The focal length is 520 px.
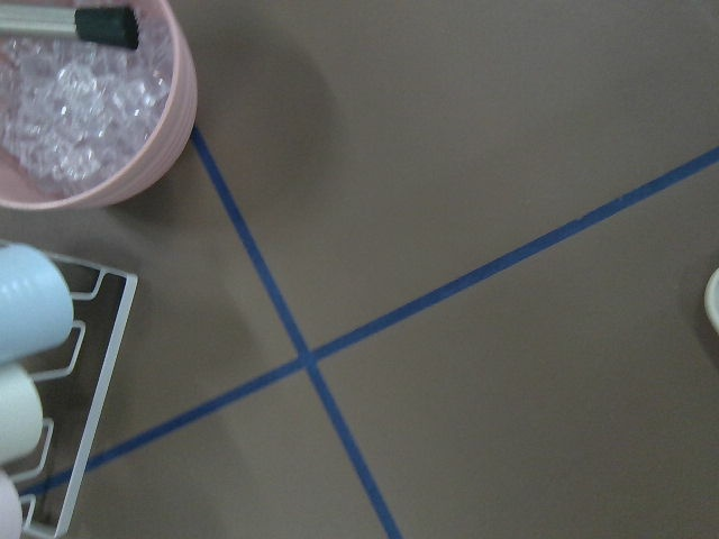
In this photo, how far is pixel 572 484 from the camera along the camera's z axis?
0.376m

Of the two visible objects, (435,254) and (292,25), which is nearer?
(435,254)

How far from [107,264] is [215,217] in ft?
0.334

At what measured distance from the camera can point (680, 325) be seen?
37.5 centimetres

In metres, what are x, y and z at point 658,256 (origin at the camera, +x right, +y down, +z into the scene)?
(0.218, -0.012, 0.381)

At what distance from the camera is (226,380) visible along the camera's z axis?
0.419m

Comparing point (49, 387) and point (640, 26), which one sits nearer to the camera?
point (640, 26)

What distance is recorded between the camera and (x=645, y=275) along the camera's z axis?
1.252ft

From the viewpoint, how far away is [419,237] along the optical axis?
40.8cm

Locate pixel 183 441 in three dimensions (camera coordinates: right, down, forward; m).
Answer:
(-0.141, 0.136, 0.419)

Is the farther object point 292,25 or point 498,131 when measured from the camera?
point 292,25

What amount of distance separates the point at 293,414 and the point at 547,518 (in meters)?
0.201

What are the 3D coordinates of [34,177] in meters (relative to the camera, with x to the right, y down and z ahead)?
(-0.249, -0.072, 0.398)

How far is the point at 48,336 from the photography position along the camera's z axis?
341mm

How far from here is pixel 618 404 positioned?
0.376 metres

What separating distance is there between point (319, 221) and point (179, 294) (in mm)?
131

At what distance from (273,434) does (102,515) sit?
15.9 centimetres

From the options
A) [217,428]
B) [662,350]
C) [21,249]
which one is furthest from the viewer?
[217,428]

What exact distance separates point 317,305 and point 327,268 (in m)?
0.030

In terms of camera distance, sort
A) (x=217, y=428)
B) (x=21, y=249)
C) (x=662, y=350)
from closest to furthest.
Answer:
(x=21, y=249)
(x=662, y=350)
(x=217, y=428)

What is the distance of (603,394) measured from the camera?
37.8 centimetres

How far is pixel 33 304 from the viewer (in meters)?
0.325

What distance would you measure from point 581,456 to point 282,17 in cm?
41.9
